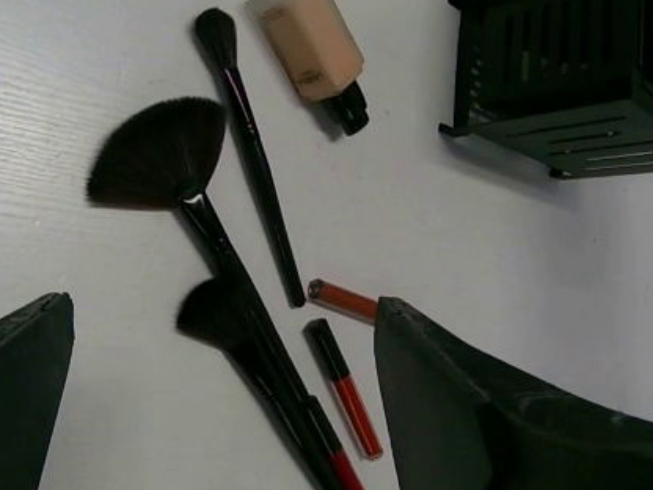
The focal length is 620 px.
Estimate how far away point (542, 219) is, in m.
0.542
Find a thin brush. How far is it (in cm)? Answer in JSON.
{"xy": [214, 25], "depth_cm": 32.0}
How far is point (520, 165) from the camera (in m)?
0.520
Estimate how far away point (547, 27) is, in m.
0.406
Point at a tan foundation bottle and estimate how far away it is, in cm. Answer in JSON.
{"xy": [297, 14], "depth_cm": 33.1}
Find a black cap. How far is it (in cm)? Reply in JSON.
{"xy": [346, 107], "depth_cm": 36.5}
